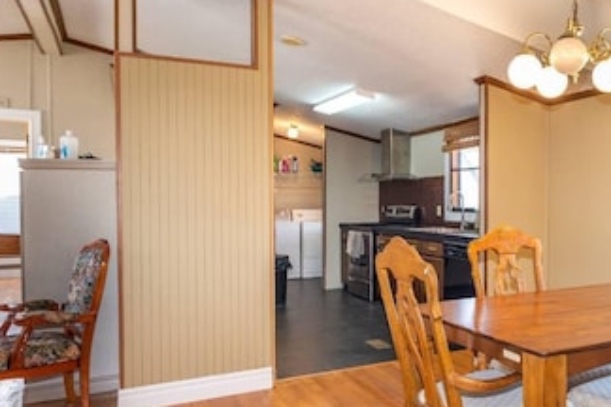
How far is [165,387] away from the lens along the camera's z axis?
3.35 metres

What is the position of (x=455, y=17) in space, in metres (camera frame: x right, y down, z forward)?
(1.02, -1.25, 3.49)

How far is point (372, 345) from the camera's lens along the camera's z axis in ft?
14.4

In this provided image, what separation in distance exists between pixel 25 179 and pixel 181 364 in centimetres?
146

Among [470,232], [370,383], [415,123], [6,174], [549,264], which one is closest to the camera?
[370,383]

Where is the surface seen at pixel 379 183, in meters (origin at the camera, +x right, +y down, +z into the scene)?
(1.12, -0.29, 7.74)

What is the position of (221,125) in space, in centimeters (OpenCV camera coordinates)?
(-47, -48, 350)

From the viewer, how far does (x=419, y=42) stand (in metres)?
4.04

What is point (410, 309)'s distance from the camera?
68.9 inches

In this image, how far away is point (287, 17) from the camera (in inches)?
164

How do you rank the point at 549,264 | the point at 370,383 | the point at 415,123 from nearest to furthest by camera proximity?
the point at 370,383 < the point at 549,264 < the point at 415,123

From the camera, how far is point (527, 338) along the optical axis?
161 cm

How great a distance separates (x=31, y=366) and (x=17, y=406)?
0.66m

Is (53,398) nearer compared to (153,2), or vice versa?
(53,398)

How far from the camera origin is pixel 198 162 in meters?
3.46

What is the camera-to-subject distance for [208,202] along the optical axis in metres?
3.48

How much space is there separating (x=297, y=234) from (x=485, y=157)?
4.26 m

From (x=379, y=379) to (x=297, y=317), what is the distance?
223 centimetres

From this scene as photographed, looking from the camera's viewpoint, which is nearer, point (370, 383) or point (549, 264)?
point (370, 383)

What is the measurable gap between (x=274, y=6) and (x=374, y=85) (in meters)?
1.73

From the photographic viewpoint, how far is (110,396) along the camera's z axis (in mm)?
3595

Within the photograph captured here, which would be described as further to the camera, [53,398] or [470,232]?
[470,232]

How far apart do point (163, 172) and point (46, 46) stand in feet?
9.46
